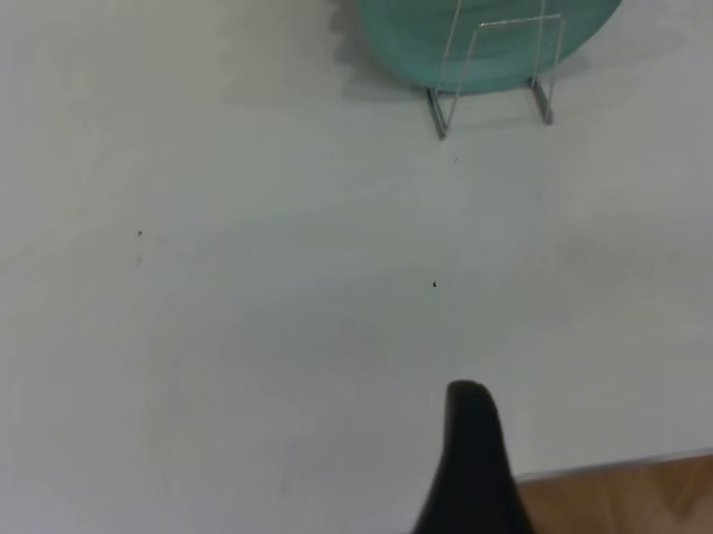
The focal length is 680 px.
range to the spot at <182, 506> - 16.2 inches
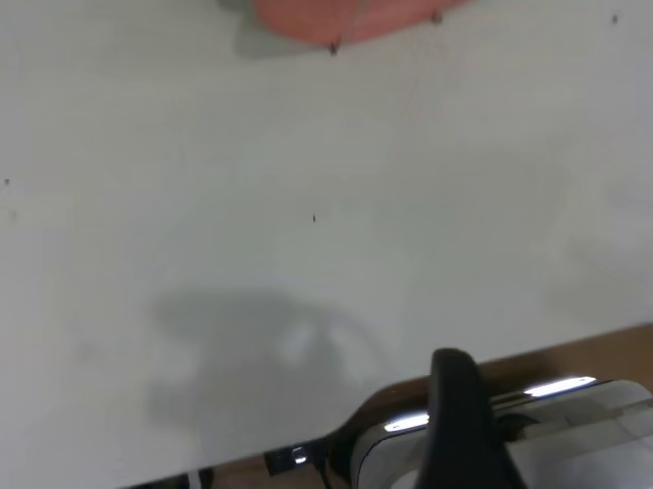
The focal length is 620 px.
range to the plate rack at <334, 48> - 18.6 inches
